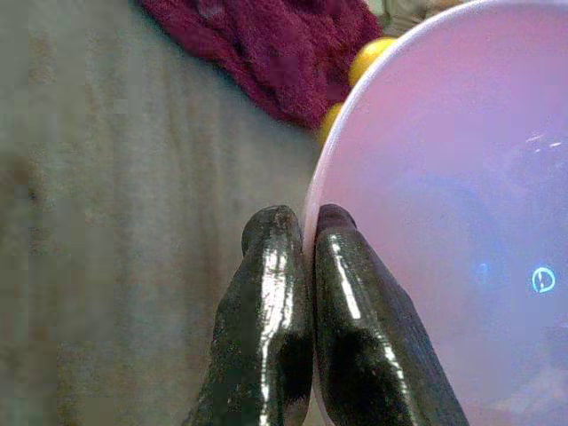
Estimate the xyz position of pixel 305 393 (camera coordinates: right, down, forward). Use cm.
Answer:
(0.4, 3.4, 6.5)

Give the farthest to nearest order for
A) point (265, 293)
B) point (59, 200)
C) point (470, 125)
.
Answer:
point (470, 125)
point (59, 200)
point (265, 293)

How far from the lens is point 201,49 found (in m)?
0.148

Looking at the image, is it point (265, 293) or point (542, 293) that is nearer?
point (265, 293)

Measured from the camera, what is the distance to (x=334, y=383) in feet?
0.207

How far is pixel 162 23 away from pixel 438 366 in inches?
6.11

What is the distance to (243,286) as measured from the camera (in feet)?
0.215

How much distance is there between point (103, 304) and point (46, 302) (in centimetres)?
1.5

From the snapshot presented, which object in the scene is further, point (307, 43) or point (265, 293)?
point (307, 43)

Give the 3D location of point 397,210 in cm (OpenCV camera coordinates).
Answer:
(4.0, 0.1, 12.8)

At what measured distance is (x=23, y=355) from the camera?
95 mm

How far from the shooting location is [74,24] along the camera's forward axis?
0.129m

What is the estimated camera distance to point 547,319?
0.141m

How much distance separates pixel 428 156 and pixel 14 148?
0.442ft

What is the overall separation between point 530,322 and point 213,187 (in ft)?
0.450

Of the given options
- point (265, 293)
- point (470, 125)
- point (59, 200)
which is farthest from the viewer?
point (470, 125)

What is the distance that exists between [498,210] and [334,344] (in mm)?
114

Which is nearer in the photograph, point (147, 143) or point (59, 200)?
point (59, 200)

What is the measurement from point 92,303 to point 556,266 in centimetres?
17.0

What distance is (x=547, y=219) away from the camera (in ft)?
0.469

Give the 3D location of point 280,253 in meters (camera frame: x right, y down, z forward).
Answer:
(0.000, 0.009, 0.070)

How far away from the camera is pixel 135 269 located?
0.388 feet

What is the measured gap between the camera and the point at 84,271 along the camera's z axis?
109mm
